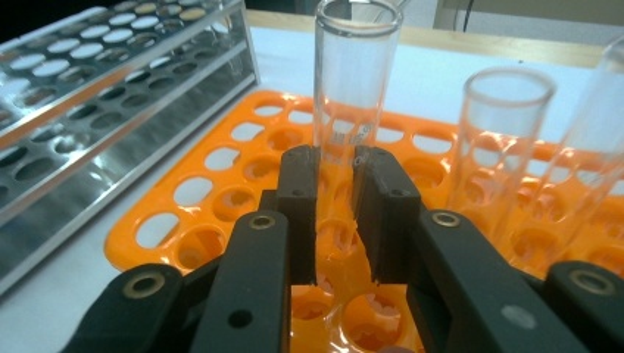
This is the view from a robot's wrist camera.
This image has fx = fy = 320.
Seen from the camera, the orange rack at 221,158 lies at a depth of 6 inches.
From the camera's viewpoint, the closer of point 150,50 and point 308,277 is point 308,277.
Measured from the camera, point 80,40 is 8 inches away.
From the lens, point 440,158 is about 6 inches away.
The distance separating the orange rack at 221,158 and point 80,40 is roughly 6 inches.
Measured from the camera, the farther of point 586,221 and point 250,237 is point 586,221.
